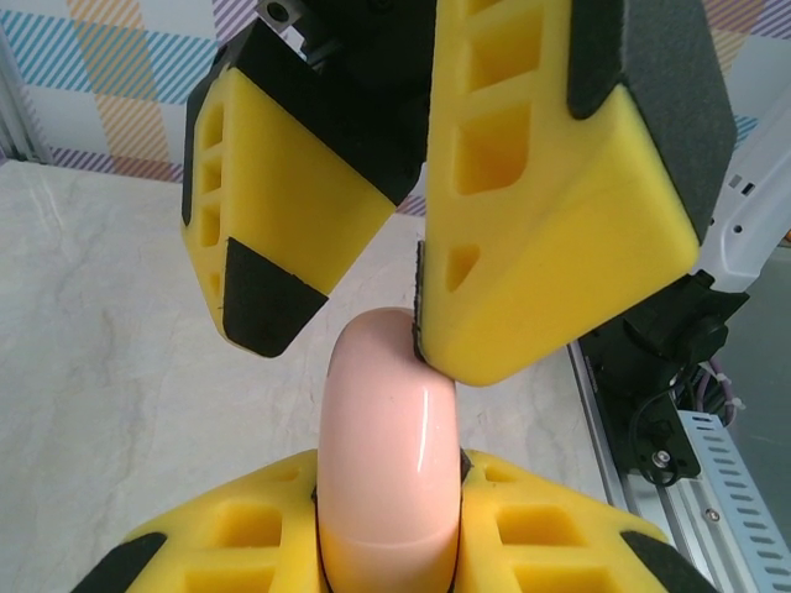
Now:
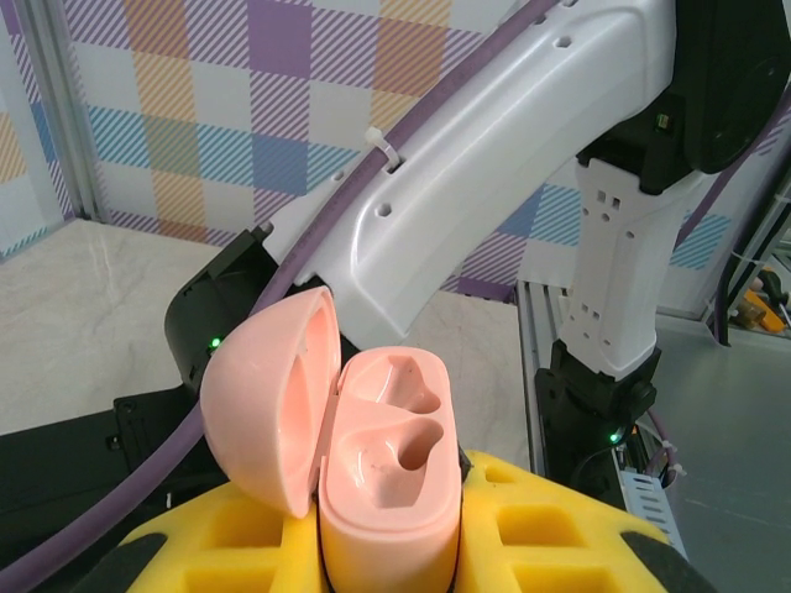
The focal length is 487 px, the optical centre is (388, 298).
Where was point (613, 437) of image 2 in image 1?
[672, 380]
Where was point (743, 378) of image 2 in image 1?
[780, 297]
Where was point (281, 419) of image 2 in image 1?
moved
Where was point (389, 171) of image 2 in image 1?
moved
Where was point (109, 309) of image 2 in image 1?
[70, 270]
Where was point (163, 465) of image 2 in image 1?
moved
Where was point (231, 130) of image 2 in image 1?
[190, 38]
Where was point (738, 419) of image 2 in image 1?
[784, 342]
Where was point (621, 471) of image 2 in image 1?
[680, 411]
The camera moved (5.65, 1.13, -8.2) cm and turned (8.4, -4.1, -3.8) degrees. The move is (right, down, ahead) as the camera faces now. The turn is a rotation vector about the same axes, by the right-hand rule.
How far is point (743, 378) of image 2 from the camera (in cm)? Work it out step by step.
Match in image 1: (780, 297)
Lens distortion: small
Corrected for the turn = (780, 297) rotated by (-8.4, 4.1, 3.8) degrees = (844, 401)
Shift in x = 844 - 743 = 101 px
Pixels from centre = 844 - 388 = 456 px
Depth = (focal length × move right - pixels from centre × move ahead) / shift = (487 × 5.65 - 456 × (-8.2)) / 101 = (2751.55 - (-3739.2)) / 101 = 6490.75 / 101 = 64.3 cm
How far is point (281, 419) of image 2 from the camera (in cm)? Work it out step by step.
Match in image 1: it moved, so can't triangulate
Depth by eye ≈ 6.2 cm
